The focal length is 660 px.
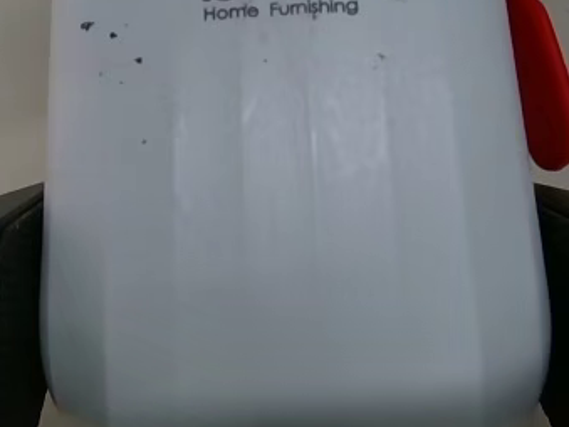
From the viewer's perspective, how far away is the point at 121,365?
70 millimetres

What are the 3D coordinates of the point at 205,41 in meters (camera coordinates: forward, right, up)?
(0.078, -0.010, 0.021)

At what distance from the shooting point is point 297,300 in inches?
2.77

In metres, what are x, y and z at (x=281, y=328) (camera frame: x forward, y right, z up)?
(0.070, 0.000, -0.012)

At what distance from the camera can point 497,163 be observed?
0.08 meters

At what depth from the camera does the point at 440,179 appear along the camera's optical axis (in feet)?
0.24

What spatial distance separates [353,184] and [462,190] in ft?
0.04

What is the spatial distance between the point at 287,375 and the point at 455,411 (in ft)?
0.06

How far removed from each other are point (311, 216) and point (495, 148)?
2.3 centimetres

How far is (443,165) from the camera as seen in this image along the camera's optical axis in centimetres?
7.5

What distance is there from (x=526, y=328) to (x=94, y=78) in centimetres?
5.7

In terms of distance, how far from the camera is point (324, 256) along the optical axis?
7.1cm

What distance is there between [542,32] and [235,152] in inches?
2.01

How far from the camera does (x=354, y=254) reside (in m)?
0.07

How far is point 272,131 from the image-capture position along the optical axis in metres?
0.07

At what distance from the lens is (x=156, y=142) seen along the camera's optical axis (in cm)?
7.5

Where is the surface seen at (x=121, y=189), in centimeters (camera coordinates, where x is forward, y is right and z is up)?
(7.4, -1.9, 0.3)
